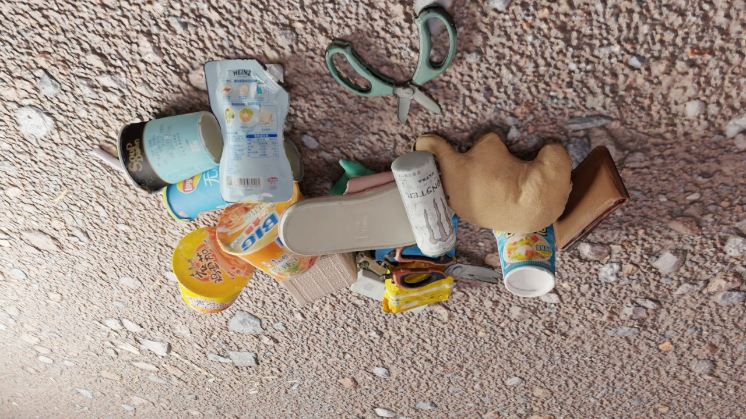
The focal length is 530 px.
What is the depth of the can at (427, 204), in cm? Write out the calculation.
Opposite edges: (409, 152), (443, 255)
Physical size across the view ≈ 15.0 cm
Size in the image = sqrt((443 - 409)^2 + (255 - 152)^2) = 108 px
Distance = focal length * physical size / size in the image = 530 * 15.0 / 108 = 73.6 cm
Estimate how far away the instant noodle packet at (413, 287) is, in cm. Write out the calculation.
Opposite edges: (383, 295), (453, 277)
Physical size across the view ≈ 12.5 cm
Size in the image = sqrt((453 - 383)^2 + (295 - 277)^2) = 72 px
Distance = focal length * physical size / size in the image = 530 * 12.5 / 72 = 92.0 cm
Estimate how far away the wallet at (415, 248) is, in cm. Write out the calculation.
Opposite edges: (374, 258), (458, 220)
Physical size across the view ≈ 15.0 cm
Size in the image = sqrt((458 - 374)^2 + (258 - 220)^2) = 92 px
Distance = focal length * physical size / size in the image = 530 * 15.0 / 92 = 86.4 cm
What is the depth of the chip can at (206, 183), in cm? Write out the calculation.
Opposite edges: (166, 209), (300, 155)
Physical size across the view ≈ 21.7 cm
Size in the image = sqrt((300 - 166)^2 + (209 - 155)^2) = 144 px
Distance = focal length * physical size / size in the image = 530 * 21.7 / 144 = 79.9 cm
